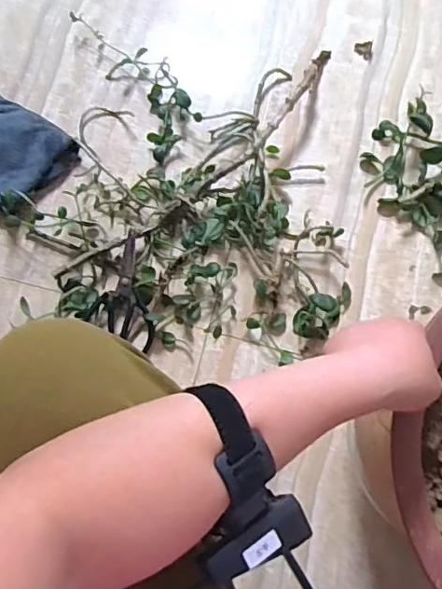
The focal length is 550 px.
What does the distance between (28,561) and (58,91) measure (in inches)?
35.11

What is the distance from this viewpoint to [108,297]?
33.99 inches

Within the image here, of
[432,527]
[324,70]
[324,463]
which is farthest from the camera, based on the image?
[324,70]

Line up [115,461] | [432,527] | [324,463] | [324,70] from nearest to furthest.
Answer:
1. [115,461]
2. [432,527]
3. [324,463]
4. [324,70]

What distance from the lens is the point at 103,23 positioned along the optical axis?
99.2cm

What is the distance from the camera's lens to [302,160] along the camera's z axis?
93.2 centimetres

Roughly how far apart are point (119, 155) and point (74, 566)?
0.764 m

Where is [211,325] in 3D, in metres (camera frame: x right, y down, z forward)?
(-0.016, 0.050, 0.874)

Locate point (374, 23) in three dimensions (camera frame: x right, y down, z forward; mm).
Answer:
(281, -498, 1002)

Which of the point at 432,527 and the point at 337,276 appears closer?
the point at 432,527

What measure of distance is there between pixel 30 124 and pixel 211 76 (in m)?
0.328

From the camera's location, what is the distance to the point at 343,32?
0.988 meters

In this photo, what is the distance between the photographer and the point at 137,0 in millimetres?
1023

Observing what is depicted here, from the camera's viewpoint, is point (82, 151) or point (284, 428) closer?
point (284, 428)

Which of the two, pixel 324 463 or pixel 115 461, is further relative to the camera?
pixel 324 463

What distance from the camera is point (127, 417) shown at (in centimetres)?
32.6

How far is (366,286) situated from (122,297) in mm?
391

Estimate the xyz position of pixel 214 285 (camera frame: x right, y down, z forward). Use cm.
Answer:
(-1.2, -1.5, 88.2)

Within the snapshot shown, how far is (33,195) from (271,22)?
1.782 ft

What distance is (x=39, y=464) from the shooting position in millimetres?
297

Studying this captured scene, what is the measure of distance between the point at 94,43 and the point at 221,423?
2.881ft

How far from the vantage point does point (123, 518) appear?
0.287 m

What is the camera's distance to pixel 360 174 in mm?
931
